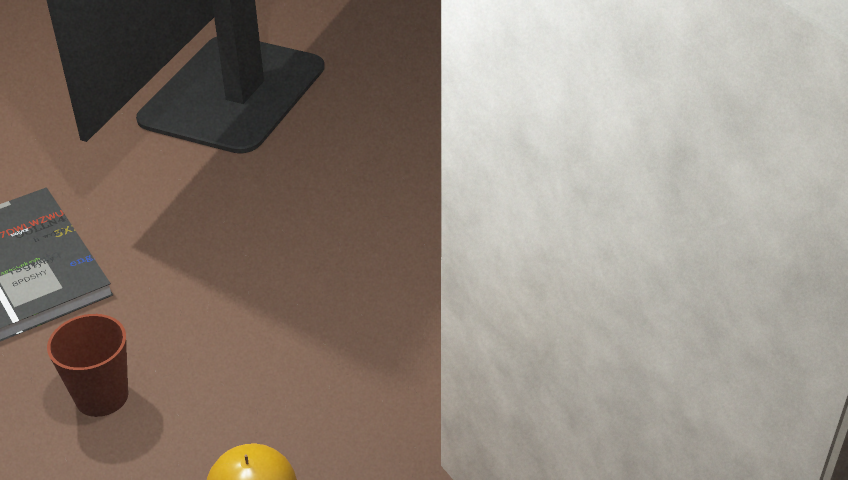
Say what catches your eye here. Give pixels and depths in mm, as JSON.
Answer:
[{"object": "monitor", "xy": [199, 91], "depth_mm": 1548}]

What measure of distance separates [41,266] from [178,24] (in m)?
0.313

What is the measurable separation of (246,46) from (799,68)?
1.027 metres

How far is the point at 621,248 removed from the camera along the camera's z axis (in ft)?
2.412

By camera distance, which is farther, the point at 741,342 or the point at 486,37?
the point at 486,37

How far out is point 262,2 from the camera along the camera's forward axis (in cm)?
172.9

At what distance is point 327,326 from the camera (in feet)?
4.104

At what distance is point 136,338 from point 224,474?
10.43 inches

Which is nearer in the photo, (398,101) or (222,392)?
(222,392)

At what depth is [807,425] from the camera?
2.144 feet

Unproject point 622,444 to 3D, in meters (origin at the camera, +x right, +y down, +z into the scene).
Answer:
(0.134, 0.138, 0.826)

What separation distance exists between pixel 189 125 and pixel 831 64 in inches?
41.84

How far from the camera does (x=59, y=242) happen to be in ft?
4.345

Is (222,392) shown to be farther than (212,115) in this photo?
No

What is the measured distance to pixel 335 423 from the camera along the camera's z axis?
115.5 centimetres

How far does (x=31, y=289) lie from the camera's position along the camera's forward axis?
4.167 feet

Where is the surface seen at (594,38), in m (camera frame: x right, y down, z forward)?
(0.094, -0.111, 0.677)

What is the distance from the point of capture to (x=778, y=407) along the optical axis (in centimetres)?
66.8
